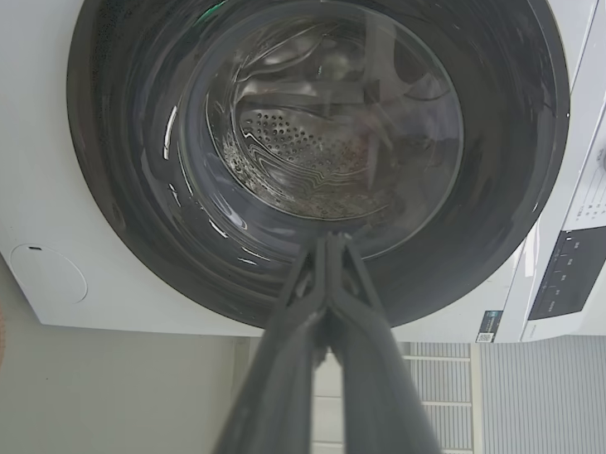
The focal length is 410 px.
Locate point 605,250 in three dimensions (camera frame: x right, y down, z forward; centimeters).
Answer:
(38.9, 3.1, 49.3)

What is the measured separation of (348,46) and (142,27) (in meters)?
0.20

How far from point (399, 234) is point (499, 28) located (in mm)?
251

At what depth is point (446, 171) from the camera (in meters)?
0.45

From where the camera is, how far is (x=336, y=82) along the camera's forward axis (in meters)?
0.45

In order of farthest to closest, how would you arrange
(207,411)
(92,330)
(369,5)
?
(207,411), (92,330), (369,5)

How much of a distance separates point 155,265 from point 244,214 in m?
0.12

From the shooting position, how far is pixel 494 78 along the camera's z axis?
1.171 feet

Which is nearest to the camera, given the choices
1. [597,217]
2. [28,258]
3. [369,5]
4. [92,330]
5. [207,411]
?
[369,5]

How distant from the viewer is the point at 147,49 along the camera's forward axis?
38.3 centimetres

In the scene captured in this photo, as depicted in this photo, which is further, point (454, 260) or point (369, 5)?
point (454, 260)

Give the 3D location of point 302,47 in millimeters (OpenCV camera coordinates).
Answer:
(-1, -191, 432)

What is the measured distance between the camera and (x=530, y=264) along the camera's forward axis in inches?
19.59

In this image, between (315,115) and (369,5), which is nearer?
(369,5)

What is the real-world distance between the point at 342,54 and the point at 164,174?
0.772 feet

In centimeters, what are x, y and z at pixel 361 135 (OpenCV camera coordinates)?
(6.8, -10.7, 47.1)

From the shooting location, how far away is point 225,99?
1.561 feet

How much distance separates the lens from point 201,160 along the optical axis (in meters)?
0.50

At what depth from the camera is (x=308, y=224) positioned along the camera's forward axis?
1.815ft

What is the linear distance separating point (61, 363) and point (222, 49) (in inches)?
25.52

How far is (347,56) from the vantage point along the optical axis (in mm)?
427

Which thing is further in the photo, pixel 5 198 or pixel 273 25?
pixel 5 198

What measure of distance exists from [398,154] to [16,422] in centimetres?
71.2
